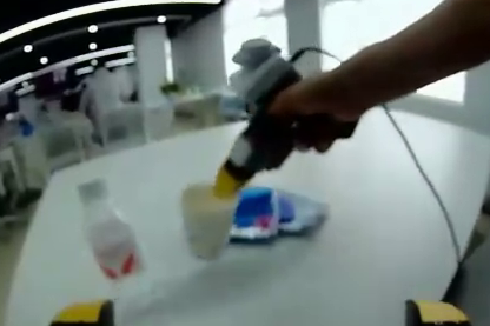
Query: What's the biggest dimension of the paper cup at (207, 214)?
Result: 8.9 cm.
Query: Measure the straight-line distance from the paper cup at (207, 214) to the blue plastic pack at (267, 212).
Result: 15.0 cm.
Query: Which lies at the greater depth: the paper cup at (207, 214) or the bottle at (108, 232)?
Result: The paper cup.
Query: Width of the paper cup at (207, 214) please.
Result: 6.1 cm.
Query: How far back from the lens is the blue plastic pack at (267, 212)?
Result: 42.0 cm.
